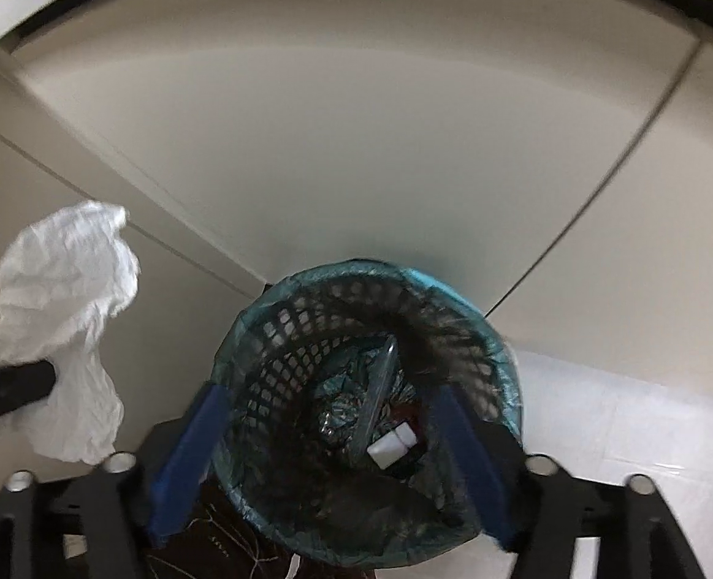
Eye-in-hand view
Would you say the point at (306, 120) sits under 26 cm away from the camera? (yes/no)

yes

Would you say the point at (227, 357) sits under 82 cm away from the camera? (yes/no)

yes

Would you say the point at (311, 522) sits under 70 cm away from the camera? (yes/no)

yes

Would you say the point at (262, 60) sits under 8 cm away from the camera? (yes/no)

no

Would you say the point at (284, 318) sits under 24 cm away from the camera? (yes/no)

no

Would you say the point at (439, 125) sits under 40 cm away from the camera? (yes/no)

yes

